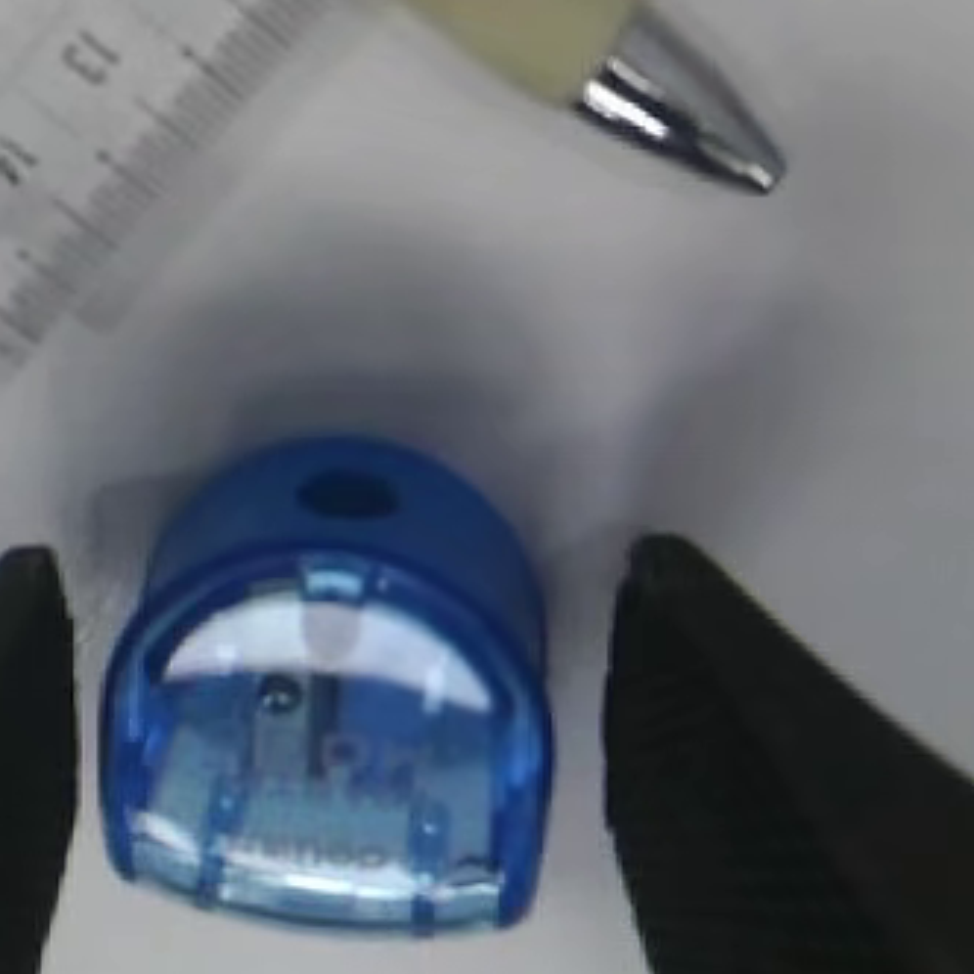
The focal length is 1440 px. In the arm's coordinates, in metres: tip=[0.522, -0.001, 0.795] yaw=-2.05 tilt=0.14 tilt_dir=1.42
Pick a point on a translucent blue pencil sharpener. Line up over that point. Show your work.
Translucent blue pencil sharpener: at (330, 699)
Going straight down, the gripper lands at: (328, 583)
Offset right in the picture ≈ 0.000 m
Offset up in the picture ≈ -0.003 m
Picture right, in the arm's axes = (cos(yaw), sin(yaw)) = (cos(-2.05), sin(-2.05)) = (-0.461, -0.887)
Picture up, in the arm's axes = (-sin(yaw), cos(yaw)) = (0.887, -0.461)
Move = offset right × picture right + offset up × picture up = 0.000 × (-0.461, -0.887) + (-0.003) × (0.887, -0.461) = (-0.003, 0.001) m
New position = tip + move = (0.522, -0.001) + (-0.003, 0.001) = (0.519, 0.000) m
Distance to move = √((-0.003)² + 0.001²) = 0.003 m
Lined up before moving (within 0.02 m)? 0.003 < 0.02, so yes
